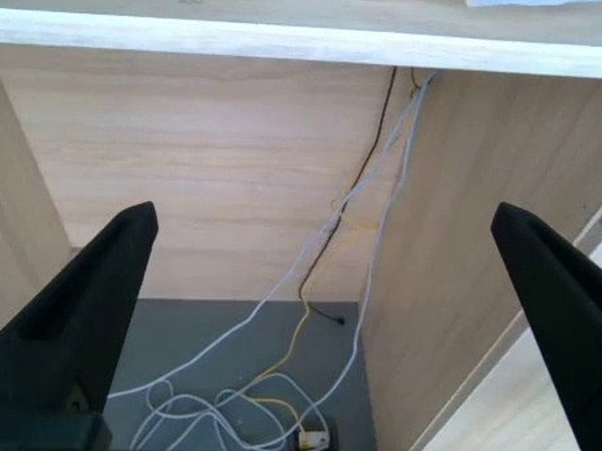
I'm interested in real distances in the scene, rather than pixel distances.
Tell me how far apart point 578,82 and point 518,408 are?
45.5 cm

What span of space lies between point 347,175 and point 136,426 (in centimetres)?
74.8

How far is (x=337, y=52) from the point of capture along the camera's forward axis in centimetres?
26.5

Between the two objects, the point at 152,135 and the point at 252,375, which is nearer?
the point at 152,135

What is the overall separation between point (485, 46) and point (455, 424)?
1.935 feet

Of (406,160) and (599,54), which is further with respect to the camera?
(406,160)

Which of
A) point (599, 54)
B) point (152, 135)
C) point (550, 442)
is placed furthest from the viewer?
point (152, 135)

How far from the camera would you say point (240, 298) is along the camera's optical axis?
1219mm

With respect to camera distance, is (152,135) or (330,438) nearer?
(152,135)

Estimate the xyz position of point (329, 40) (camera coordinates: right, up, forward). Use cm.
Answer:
(1.6, 10.7, 25.9)

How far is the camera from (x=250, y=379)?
1082mm

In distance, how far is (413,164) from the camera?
32.38 inches

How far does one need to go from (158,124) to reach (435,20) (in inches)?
26.20

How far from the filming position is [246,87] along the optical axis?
0.779 m

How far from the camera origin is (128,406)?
1.028 m

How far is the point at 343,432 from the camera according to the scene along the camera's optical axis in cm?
103.0

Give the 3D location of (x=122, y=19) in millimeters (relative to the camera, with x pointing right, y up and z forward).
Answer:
(-102, 117, 249)

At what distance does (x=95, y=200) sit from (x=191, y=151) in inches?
10.50

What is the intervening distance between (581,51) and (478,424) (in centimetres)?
58.2

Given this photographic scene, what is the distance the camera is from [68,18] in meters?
0.249

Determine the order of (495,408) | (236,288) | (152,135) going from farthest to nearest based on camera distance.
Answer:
(236,288) → (152,135) → (495,408)

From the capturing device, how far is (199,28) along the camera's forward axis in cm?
25.3

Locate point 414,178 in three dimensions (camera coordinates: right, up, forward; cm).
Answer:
(20.5, 8.5, 81.5)
